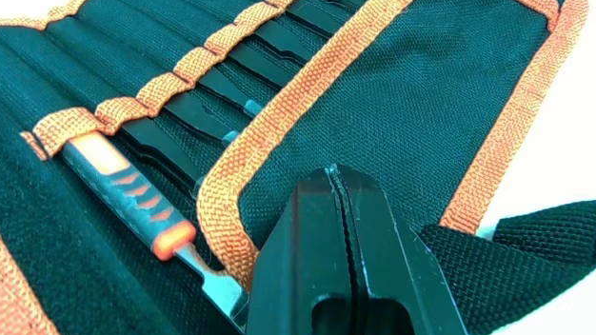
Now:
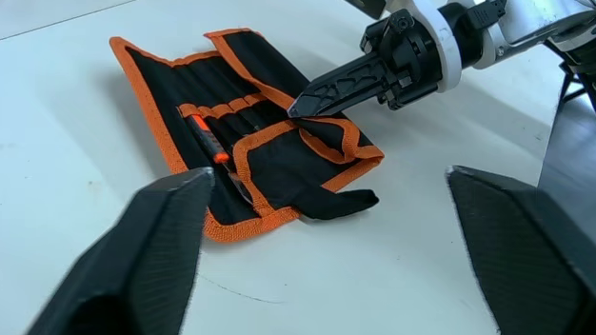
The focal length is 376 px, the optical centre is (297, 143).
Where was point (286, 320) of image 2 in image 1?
out of view
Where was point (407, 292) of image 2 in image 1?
out of view
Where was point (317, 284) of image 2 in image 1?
out of view
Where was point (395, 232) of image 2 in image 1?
out of view
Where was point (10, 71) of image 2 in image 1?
out of view
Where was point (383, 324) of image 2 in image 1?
out of view
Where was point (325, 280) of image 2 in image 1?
out of view
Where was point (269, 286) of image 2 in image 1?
out of view
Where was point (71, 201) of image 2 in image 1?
out of view
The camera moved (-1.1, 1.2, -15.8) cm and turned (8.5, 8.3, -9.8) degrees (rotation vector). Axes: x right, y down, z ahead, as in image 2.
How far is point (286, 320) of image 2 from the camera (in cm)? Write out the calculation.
In image 1: out of view, so can't triangulate
Depth by eye ≈ 18.7 cm
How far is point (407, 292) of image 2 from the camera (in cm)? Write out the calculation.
In image 1: out of view, so can't triangulate
Depth by eye ≈ 21.2 cm
